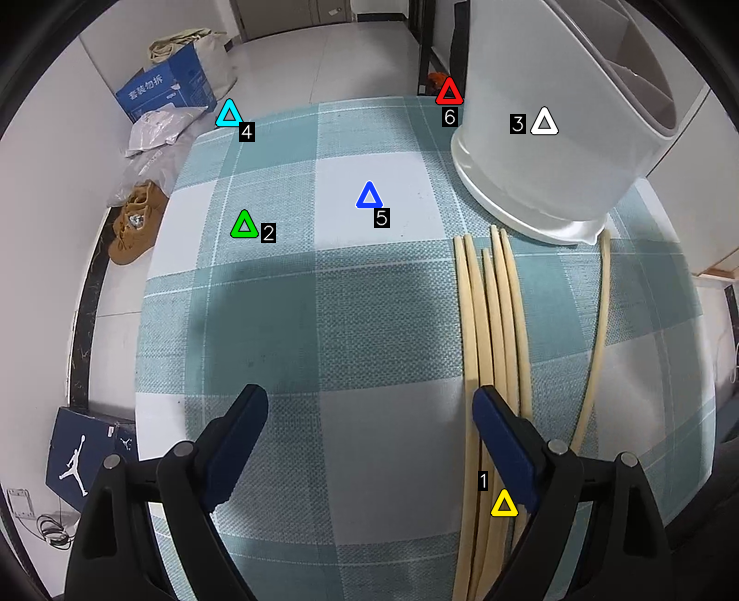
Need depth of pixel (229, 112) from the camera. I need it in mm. 850 millimetres
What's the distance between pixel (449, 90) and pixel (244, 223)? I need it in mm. 975 millimetres
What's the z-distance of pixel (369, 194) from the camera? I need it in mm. 157 millimetres
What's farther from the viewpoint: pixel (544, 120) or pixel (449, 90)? pixel (449, 90)
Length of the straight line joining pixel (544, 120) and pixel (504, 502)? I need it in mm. 164 millimetres
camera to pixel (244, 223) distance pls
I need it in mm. 154 millimetres
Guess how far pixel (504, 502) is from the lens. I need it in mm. 100 millimetres
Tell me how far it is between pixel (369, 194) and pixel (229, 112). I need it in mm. 1187 millimetres
